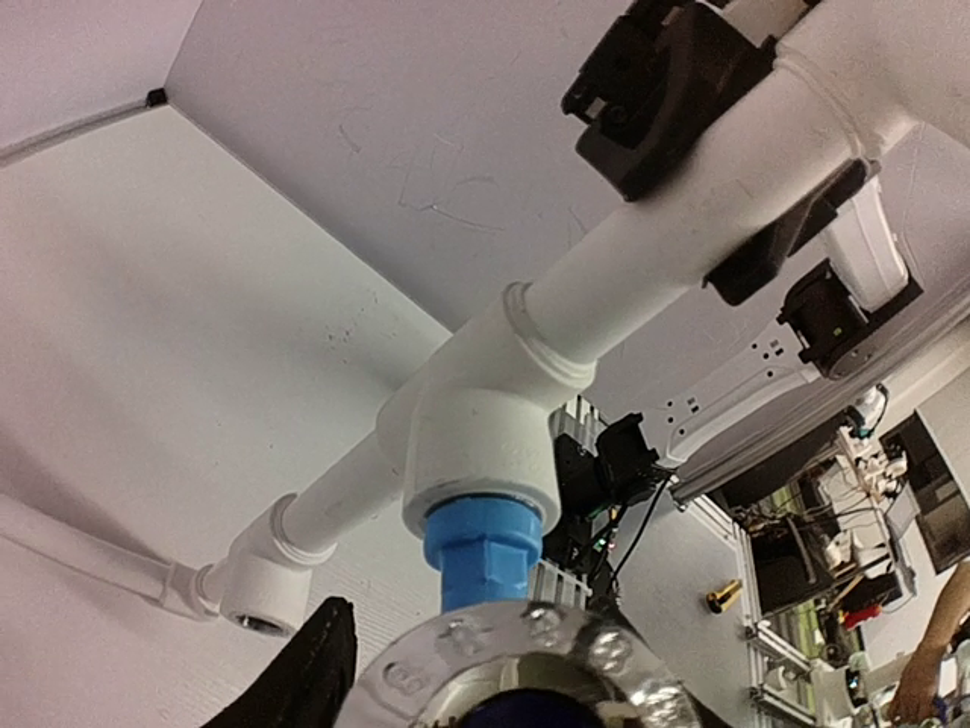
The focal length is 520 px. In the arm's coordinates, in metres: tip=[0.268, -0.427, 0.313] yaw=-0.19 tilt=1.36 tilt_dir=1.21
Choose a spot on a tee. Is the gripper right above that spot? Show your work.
Tee: pixel (473, 443)
Spot straight below the gripper: (473, 616)
Error right in the image ≈ -0.006 m
Error up in the image ≈ 0.037 m
Image right, in the arm's axes = (cos(yaw), sin(yaw)) = (cos(-0.19), sin(-0.19)) = (0.982, -0.189)
Image up, in the arm's axes = (-sin(yaw), cos(yaw)) = (0.189, 0.982)
Move = error right * image right + error up * image up = -0.006 * (0.982, -0.189) + 0.037 * (0.189, 0.982) = (0.001, 0.037) m
Goal = tip + move = (0.268, -0.427) + (0.001, 0.037) = (0.269, -0.390) m
Length of the move = sqrt(0.001^2 + 0.037^2) = 0.037 m
Lined up (within 0.02 m)? 0.037 >= 0.02, so no
